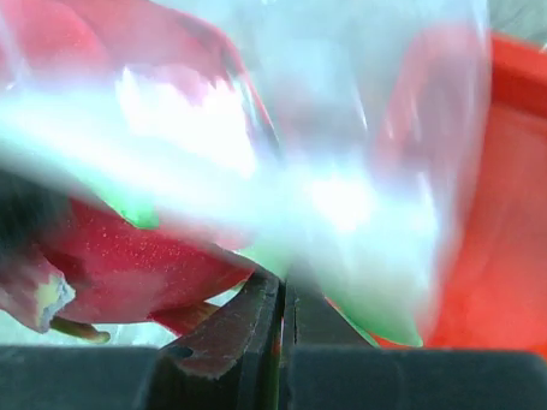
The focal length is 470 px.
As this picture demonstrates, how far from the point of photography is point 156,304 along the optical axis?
132 millimetres

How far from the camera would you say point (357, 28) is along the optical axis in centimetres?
28.4

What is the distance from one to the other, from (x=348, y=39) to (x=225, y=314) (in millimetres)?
233

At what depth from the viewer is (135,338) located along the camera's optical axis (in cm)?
34.7

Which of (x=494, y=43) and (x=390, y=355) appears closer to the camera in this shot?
(x=390, y=355)

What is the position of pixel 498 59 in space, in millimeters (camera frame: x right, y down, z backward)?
(105, -68, -213)

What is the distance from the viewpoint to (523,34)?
0.280 meters

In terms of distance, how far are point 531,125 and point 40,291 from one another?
0.285 metres

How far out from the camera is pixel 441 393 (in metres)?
0.031

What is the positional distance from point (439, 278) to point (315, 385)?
0.979 feet

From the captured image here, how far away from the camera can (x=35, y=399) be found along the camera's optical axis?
0.107 ft

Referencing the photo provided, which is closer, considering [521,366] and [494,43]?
[521,366]

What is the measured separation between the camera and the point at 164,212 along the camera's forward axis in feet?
0.355

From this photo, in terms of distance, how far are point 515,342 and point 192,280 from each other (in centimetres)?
26.8

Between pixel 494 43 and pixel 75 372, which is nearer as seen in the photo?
pixel 75 372

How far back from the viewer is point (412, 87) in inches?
11.29

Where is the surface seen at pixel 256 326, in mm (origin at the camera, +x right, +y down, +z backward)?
(-3, 23, -88)

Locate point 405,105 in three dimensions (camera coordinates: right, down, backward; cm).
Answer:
(8.2, -6.2, -28.8)

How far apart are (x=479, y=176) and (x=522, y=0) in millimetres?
109

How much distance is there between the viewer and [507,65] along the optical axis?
0.700 ft

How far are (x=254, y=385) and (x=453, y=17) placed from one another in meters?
0.290
